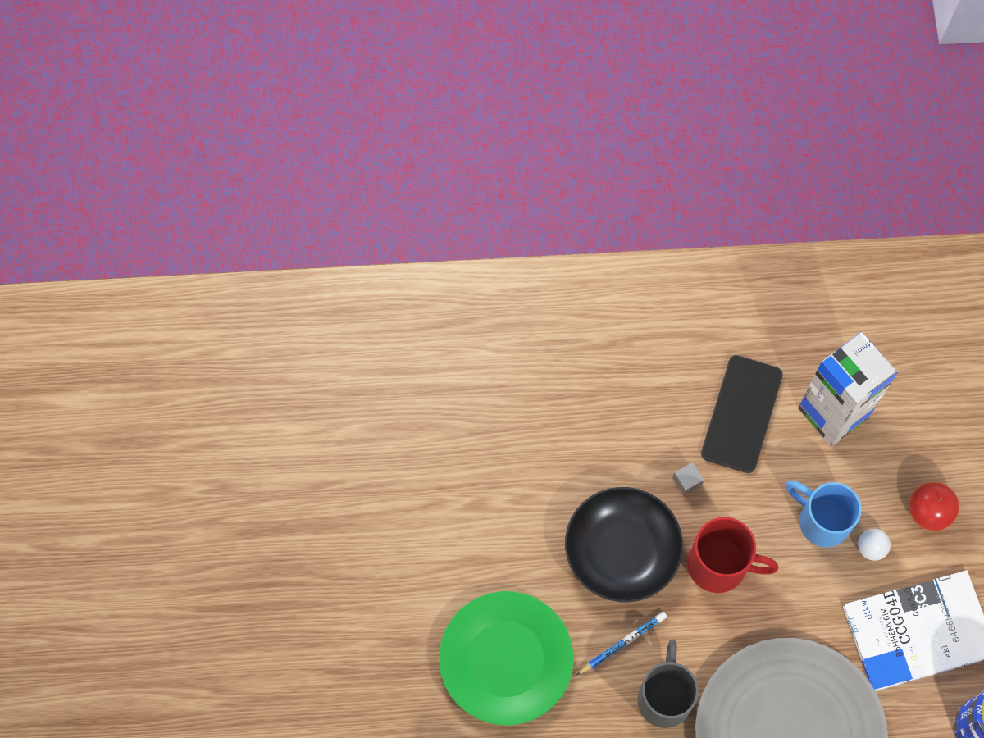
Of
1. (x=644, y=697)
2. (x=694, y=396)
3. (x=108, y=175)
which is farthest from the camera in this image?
(x=108, y=175)

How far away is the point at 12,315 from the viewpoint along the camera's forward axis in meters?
2.573

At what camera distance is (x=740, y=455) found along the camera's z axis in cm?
249.2

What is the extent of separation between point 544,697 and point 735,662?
10.17 inches

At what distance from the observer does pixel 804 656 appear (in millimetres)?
2393

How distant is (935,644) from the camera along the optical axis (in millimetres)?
2399

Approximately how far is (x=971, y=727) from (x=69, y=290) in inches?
54.07

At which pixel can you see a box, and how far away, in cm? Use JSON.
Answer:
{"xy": [846, 389], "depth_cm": 232.4}

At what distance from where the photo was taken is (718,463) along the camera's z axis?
2.491 meters

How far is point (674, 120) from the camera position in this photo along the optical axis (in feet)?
11.381

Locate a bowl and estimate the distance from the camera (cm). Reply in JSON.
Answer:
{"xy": [624, 544], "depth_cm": 245.5}

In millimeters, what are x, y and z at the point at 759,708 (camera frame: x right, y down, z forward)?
(354, 448, 2381)

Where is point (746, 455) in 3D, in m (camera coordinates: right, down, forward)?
(0.352, 0.120, 2.492)

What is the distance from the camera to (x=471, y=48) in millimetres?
3522

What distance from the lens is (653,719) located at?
2.339 meters

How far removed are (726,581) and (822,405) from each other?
0.275m

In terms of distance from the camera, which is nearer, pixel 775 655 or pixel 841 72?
pixel 775 655

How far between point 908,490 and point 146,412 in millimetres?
1063

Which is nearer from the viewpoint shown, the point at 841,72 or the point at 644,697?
the point at 644,697
